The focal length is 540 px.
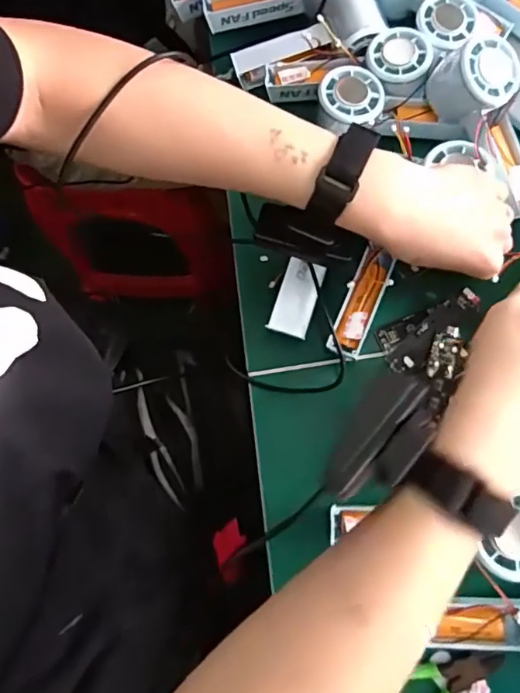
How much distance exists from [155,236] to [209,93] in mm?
797

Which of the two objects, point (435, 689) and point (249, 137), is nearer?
point (249, 137)

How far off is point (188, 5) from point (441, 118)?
278 mm

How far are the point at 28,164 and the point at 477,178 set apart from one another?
0.633 m

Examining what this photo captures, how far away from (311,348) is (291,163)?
177mm

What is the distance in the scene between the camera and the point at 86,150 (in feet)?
1.098

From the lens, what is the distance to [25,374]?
0.347 metres

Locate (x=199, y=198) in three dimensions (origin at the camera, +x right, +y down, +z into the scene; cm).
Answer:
(-9.4, -23.9, 85.4)

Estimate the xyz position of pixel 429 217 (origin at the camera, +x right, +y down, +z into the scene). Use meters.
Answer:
(0.113, -0.086, 0.338)

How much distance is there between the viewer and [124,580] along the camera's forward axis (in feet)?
1.463

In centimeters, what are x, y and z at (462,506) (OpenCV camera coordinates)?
(9.7, 7.5, 25.7)

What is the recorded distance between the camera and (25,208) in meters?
0.826

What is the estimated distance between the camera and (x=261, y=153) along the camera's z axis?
0.321m

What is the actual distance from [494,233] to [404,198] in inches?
3.05

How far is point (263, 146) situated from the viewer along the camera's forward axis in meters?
0.319

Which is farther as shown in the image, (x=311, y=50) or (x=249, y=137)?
(x=311, y=50)

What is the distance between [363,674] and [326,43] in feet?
1.585

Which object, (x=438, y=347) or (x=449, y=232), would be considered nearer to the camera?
(x=449, y=232)

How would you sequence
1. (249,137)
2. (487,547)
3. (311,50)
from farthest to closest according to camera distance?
(311,50), (487,547), (249,137)

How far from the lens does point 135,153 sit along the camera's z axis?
334 millimetres

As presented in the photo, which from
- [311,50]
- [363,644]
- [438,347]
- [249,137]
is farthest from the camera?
[311,50]

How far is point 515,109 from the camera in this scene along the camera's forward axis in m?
0.401

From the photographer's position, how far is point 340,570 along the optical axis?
10.74 inches
